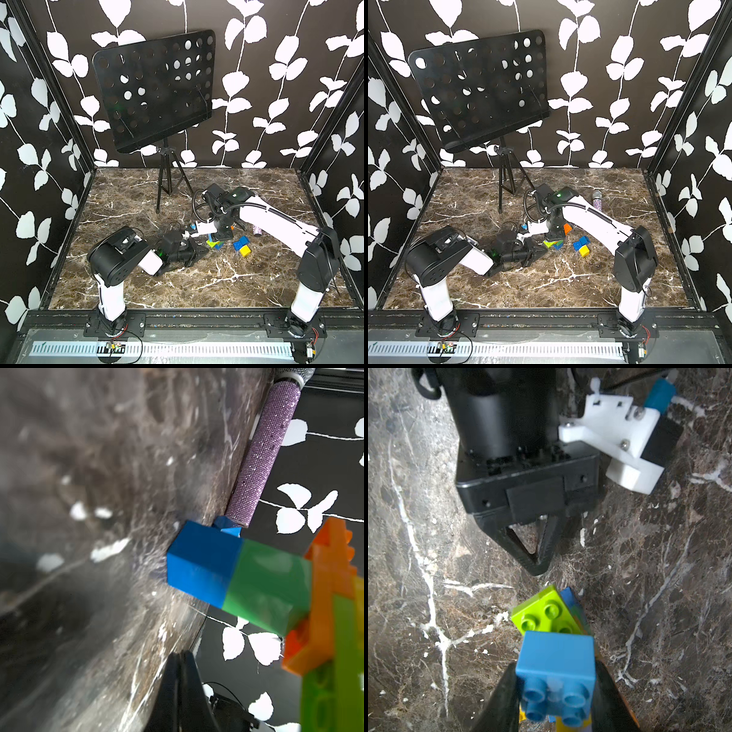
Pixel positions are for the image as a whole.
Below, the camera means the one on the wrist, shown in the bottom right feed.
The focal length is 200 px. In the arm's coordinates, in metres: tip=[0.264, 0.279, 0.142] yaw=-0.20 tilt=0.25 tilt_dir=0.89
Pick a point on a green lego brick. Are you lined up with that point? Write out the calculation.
Green lego brick: at (548, 616)
Spot straight below the gripper: (553, 671)
Error right in the image ≈ -0.001 m
Error up in the image ≈ 0.013 m
Image right, in the arm's axes = (cos(yaw), sin(yaw)) = (cos(-0.20), sin(-0.20)) = (0.980, -0.199)
Image up, in the arm's axes = (-sin(yaw), cos(yaw)) = (0.199, 0.980)
Move = error right × image right + error up × image up = -0.001 × (0.980, -0.199) + 0.013 × (0.199, 0.980) = (0.002, 0.013) m
Goal = tip + move = (0.264, 0.279) + (0.002, 0.013) = (0.266, 0.292) m
Distance to move = √(0.002² + 0.013²) = 0.013 m
Lined up (within 0.02 m)? 0.013 < 0.02, so yes
